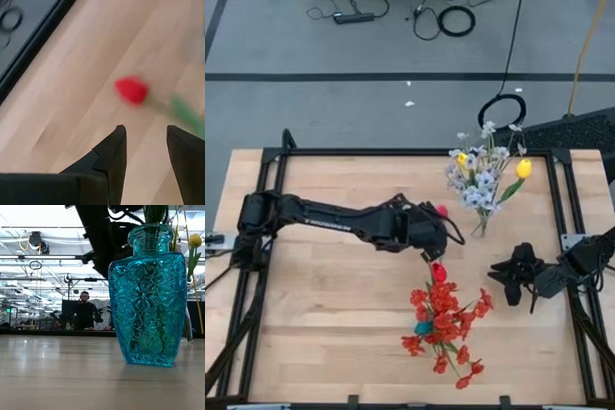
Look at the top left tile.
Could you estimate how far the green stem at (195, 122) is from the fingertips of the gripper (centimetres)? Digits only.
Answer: 13.8
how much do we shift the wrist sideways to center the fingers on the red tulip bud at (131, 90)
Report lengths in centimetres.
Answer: 0.7 left
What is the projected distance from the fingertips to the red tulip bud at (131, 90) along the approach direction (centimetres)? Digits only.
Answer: 15.8
